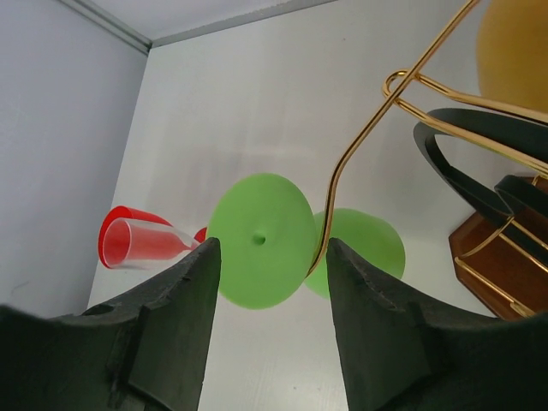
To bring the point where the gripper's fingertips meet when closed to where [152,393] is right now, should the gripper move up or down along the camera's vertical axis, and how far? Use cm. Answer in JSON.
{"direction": "down", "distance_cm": 2.3}

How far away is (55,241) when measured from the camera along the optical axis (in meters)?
0.737

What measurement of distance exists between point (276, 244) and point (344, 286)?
0.076 meters

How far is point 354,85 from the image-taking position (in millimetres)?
471

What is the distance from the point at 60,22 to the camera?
0.692 meters

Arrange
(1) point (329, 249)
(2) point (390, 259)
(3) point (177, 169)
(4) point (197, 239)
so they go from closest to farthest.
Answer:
(1) point (329, 249)
(2) point (390, 259)
(4) point (197, 239)
(3) point (177, 169)

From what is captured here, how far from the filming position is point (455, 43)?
0.404 m

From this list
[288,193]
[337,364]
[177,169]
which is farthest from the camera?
[177,169]

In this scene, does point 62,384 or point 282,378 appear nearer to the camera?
point 62,384

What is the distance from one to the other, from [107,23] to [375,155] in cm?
69.9

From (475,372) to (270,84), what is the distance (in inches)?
22.19

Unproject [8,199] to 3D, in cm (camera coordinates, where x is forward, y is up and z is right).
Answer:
(66.0, 1.3, -53.4)

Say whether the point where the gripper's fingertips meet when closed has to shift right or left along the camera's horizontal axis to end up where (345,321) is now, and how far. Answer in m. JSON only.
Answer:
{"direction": "right", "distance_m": 0.024}

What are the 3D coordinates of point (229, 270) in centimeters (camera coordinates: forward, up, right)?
(19.4, -3.7, -2.7)

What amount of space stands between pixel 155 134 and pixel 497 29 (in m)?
0.643

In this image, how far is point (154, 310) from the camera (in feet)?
0.239

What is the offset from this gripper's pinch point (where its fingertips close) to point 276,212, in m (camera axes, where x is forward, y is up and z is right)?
(0.034, 0.013, 0.002)

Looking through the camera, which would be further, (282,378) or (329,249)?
(282,378)

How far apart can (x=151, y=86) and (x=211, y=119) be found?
0.241 metres

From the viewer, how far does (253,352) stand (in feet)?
1.575

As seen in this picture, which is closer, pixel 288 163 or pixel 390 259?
pixel 390 259

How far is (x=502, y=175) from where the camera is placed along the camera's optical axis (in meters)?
0.352

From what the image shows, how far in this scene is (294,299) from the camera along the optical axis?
0.460m

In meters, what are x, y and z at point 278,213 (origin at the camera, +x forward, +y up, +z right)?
(0.183, -0.004, 0.001)

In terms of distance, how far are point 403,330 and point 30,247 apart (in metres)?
0.843

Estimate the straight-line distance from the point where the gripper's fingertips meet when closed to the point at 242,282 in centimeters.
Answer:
5.0

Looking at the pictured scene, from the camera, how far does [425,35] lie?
0.426 metres
